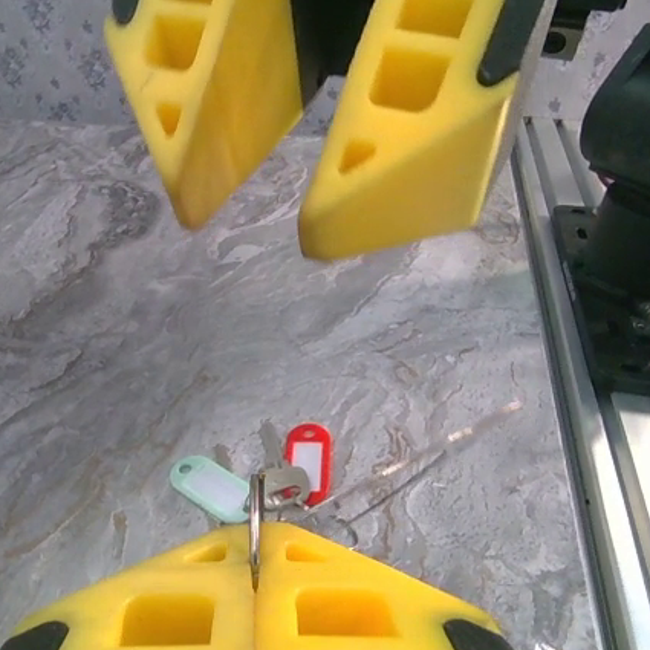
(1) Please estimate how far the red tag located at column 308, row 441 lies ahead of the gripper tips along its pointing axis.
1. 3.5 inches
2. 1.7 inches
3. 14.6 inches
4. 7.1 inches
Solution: 4.
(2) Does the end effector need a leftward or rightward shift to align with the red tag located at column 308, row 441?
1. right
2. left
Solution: 1.
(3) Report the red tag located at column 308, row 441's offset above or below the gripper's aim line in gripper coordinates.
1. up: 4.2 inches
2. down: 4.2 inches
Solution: 2.
